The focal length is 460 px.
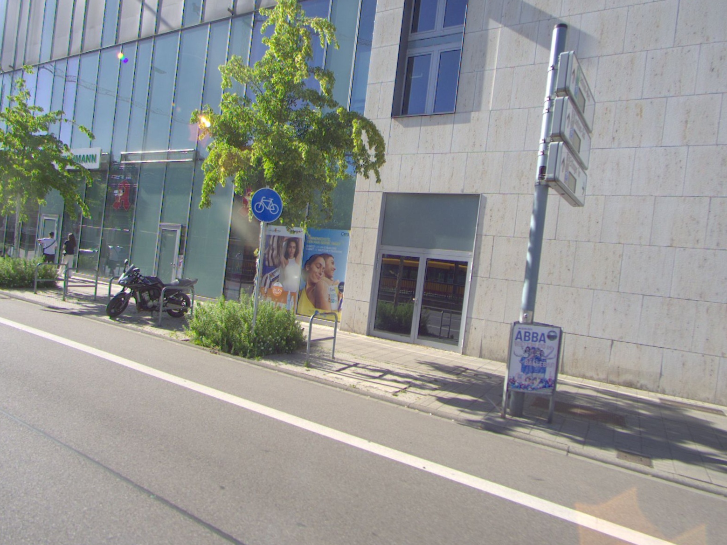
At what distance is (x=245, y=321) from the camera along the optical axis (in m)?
8.48

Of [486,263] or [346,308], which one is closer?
[486,263]

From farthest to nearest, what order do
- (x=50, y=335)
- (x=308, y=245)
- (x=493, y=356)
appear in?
(x=308, y=245) → (x=493, y=356) → (x=50, y=335)

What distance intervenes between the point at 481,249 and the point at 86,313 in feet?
30.5

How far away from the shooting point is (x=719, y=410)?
790cm

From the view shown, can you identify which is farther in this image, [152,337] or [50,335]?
[152,337]

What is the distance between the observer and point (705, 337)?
8467mm

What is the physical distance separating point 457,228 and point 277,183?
14.0 feet

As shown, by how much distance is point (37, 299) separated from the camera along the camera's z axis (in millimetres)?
11778

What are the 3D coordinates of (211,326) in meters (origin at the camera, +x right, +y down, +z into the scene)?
(-2.90, 0.99, 8.64)

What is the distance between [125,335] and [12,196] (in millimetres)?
10080

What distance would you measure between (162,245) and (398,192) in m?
9.31

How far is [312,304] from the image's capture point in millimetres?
12918

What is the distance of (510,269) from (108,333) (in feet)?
27.2

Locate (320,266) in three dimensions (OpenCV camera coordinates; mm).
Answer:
(-1223, -151, 12885)

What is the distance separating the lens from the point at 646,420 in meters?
6.85

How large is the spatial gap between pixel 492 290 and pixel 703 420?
4.32 meters

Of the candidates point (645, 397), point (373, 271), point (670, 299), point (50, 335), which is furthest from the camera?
point (373, 271)

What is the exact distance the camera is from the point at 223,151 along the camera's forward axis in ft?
26.0

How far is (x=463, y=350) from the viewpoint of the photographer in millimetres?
10546

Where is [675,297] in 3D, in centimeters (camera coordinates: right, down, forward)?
(577, 45, 873)

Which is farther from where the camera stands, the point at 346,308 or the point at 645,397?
the point at 346,308

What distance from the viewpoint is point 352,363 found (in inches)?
332
